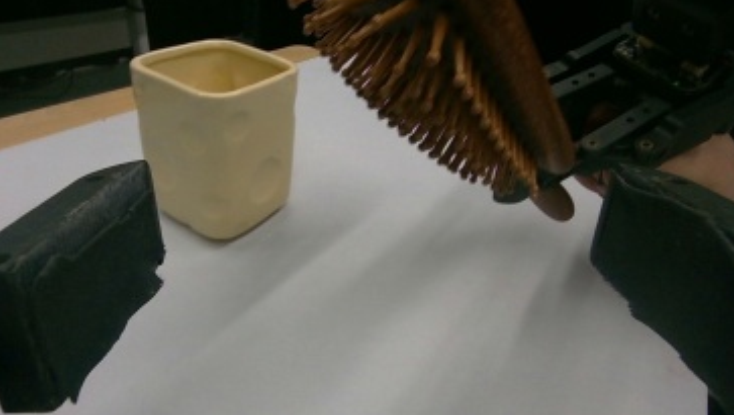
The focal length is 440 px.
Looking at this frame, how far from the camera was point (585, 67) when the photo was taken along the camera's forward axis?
247mm

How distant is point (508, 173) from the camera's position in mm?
169

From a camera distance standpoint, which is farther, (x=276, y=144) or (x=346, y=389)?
(x=276, y=144)

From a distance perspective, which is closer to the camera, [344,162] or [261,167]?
[261,167]

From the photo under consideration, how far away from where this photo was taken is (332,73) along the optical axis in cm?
58.3

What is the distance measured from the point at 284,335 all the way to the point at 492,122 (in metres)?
0.168

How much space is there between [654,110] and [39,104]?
208.0 centimetres

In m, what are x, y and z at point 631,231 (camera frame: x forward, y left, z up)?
(0.079, -0.046, -0.004)

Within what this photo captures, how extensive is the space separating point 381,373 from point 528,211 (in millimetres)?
214

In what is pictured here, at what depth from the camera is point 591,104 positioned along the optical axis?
0.247m

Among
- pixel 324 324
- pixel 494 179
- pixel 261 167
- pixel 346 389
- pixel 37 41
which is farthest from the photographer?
pixel 37 41

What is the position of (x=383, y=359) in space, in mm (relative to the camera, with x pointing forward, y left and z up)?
(246, -9, -84)

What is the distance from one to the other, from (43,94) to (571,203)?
212.3cm

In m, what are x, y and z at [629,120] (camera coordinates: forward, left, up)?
(0.215, -0.127, 0.042)

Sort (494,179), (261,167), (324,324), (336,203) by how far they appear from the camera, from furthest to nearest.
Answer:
(336,203) > (261,167) > (324,324) > (494,179)

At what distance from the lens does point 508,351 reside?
264 millimetres

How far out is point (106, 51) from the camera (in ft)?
5.306

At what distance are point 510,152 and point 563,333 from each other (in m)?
0.175

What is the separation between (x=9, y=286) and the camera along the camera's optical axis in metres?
0.053

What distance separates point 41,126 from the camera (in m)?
0.409

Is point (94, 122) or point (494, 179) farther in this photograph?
point (94, 122)

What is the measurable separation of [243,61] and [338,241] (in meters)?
0.144

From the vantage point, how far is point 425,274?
0.996 feet
